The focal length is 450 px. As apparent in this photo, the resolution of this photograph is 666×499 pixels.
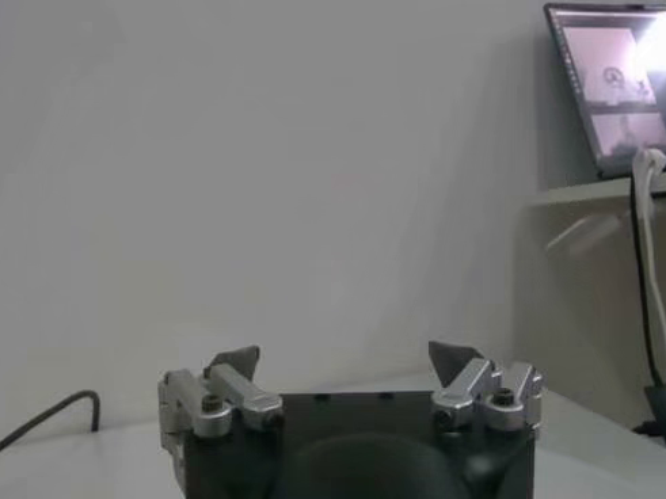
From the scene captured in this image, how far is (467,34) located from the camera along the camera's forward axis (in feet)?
1.917

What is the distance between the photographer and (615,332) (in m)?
0.647

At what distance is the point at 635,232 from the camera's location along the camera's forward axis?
41.7 centimetres

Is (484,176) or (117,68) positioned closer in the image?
(117,68)

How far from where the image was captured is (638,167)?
0.416 m

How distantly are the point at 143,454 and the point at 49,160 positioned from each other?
0.321 m

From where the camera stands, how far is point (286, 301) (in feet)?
1.777

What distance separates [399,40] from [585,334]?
48.2 centimetres

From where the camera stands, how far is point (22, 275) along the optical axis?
0.476 metres

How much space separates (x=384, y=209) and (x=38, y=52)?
41.8 cm

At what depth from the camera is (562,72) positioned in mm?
619

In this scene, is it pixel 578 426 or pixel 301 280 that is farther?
pixel 301 280

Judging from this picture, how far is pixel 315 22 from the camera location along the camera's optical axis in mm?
537

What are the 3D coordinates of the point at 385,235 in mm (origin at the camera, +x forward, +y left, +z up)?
(567, -67, 18)

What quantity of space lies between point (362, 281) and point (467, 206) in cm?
17.3

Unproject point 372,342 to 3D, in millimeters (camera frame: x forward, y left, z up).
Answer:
(568, -50, -118)

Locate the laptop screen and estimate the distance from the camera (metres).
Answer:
[657,83], 0.589 metres
